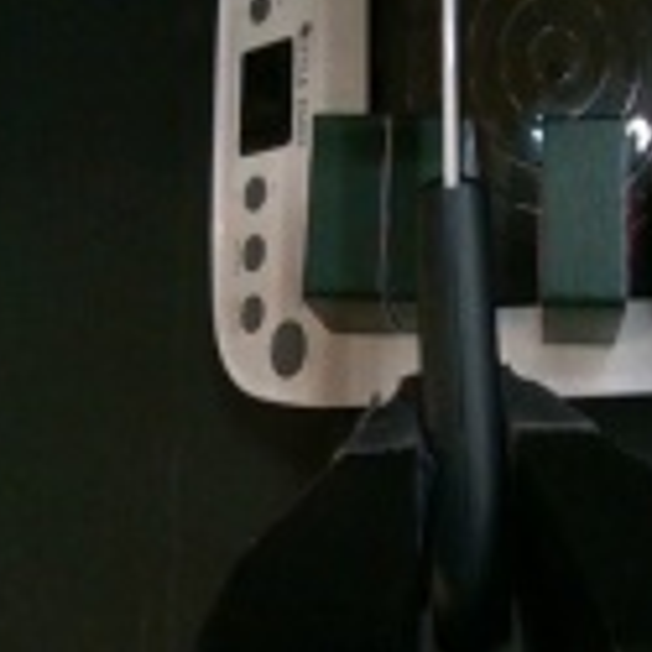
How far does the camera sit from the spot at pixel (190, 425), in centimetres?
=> I'd estimate 27.8 centimetres.
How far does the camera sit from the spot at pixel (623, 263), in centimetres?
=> I'd estimate 18.6 centimetres.
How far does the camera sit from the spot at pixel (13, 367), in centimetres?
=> I'd estimate 29.9 centimetres.
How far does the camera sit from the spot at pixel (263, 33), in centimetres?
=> I'd estimate 26.7 centimetres.
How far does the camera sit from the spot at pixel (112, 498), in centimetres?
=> I'd estimate 28.1 centimetres.
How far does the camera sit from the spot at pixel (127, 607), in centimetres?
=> I'd estimate 27.3 centimetres.
